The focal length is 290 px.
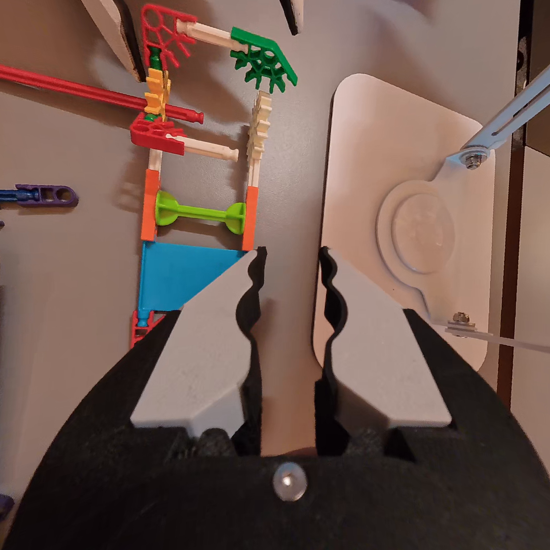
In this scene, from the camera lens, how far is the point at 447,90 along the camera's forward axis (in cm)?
24.9

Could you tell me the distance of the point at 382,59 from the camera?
0.752 ft

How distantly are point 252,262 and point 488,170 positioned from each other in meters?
0.258

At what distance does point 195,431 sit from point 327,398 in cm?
15.4

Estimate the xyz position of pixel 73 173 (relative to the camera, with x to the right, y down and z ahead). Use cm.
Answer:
(-10.6, -5.4, 16.4)

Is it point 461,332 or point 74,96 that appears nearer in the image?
point 74,96

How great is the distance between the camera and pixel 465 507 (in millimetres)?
44

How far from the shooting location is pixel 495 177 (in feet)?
0.860

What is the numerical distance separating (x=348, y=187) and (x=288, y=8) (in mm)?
105

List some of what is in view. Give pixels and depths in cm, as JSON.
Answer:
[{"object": "white base plate", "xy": [405, 224], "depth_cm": 21.5}, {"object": "blue panel", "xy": [178, 277], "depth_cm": 17.3}]

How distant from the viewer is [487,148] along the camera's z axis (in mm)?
216

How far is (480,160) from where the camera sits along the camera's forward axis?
8.69 inches

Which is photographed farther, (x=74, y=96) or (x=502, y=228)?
(x=502, y=228)

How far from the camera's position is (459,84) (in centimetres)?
25.3

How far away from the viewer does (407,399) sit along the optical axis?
0.213ft

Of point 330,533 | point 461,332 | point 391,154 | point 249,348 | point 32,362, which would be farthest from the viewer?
point 391,154

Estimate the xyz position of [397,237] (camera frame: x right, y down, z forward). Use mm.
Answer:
(92, -28, 213)

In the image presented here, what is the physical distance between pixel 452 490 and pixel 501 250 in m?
0.287
